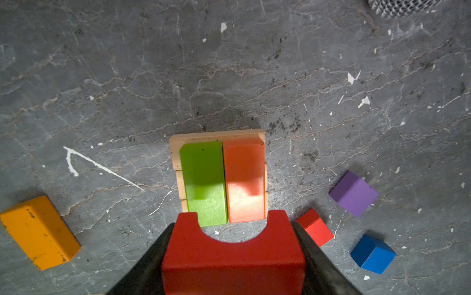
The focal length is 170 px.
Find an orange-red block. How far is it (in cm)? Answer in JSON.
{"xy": [311, 222], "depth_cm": 15.7}
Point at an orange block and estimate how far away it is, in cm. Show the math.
Pixel: (244, 152)
Edges: (225, 181), (264, 178)
Span in the image = sqrt((264 - 225)^2 + (181 - 178)^2) = 39 px
Real span: about 2.9 cm
Depth = focal length * real span / span in the image = 170 * 2.9 / 39 = 12.6 cm
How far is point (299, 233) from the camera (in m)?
0.084
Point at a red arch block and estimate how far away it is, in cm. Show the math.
Pixel: (260, 265)
Edges: (165, 252), (302, 252)
Span in the image = 302 - 165 = 137 px
Real span: about 6.0 cm
Depth = focal length * real span / span in the image = 170 * 6.0 / 137 = 7.4 cm
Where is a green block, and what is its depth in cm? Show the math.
Pixel: (202, 160)
Edges: (200, 142), (207, 226)
Span in the image = sqrt((207 - 200)^2 + (226 - 142)^2) = 84 px
Real span: about 6.2 cm
Depth = focal length * real span / span in the image = 170 * 6.2 / 84 = 12.5 cm
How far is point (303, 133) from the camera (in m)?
0.148
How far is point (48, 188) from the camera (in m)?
0.143
